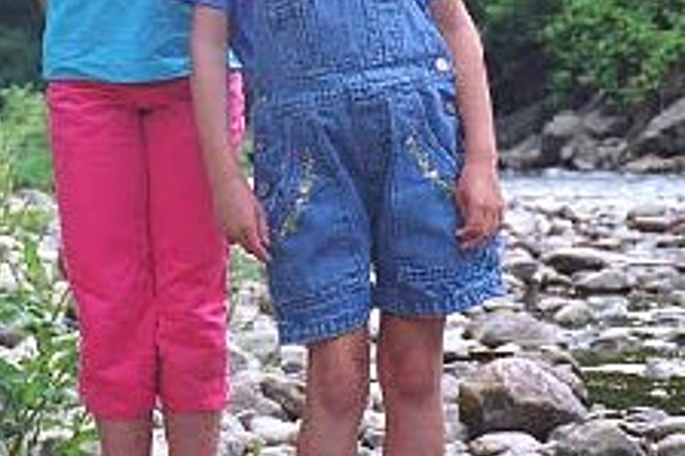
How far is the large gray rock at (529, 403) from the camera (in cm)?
530.9
